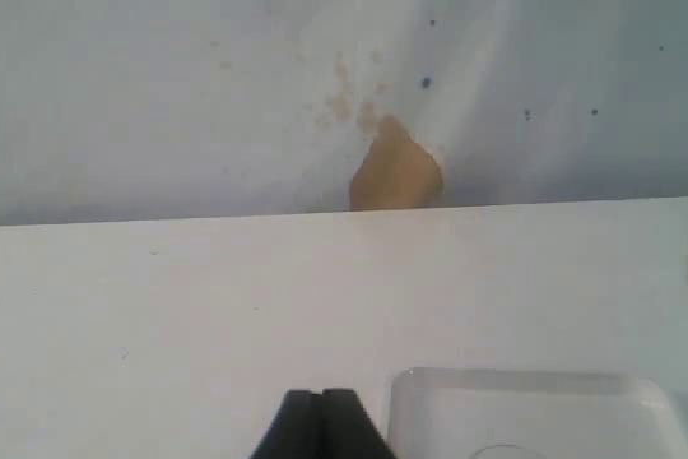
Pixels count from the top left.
the white tray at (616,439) along-axis offset from the gripper tips: 21.0 centimeters.
gripper centering move for the white tray: Right by 17.8 centimeters / down by 15.9 centimeters.
